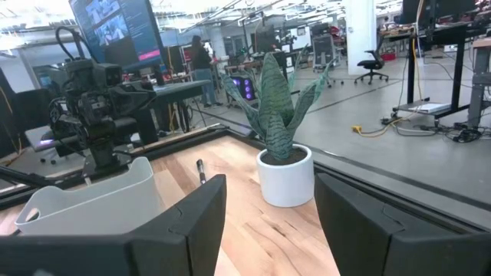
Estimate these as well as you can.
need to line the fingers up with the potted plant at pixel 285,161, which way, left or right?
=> right
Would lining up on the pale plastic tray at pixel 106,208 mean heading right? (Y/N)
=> N
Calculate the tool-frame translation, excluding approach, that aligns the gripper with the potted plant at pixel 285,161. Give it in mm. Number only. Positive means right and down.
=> [55, 124]
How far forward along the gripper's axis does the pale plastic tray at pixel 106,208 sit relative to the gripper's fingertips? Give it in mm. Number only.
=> 245
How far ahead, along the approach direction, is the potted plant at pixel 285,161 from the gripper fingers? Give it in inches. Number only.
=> 11.1
